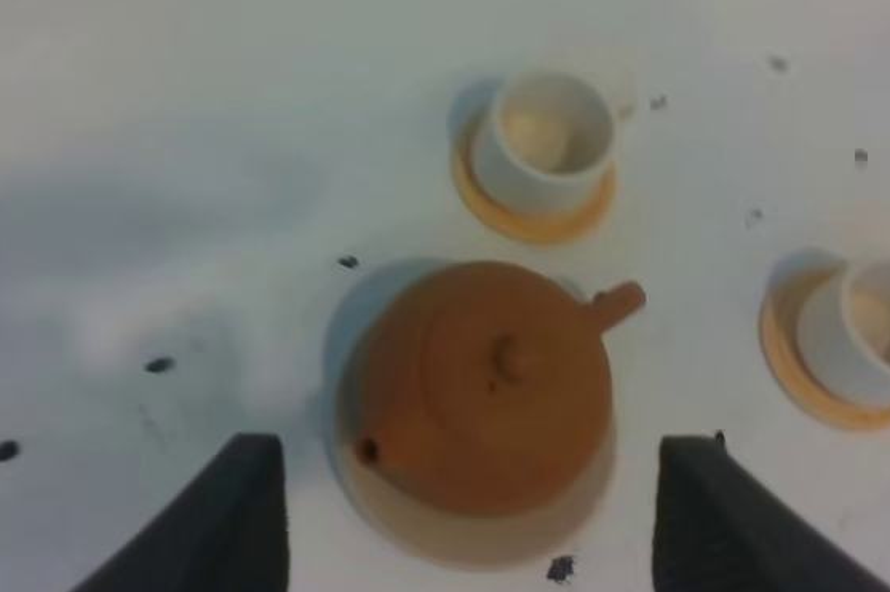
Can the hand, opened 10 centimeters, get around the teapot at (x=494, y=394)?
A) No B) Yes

B

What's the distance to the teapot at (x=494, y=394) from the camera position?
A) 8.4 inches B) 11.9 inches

B

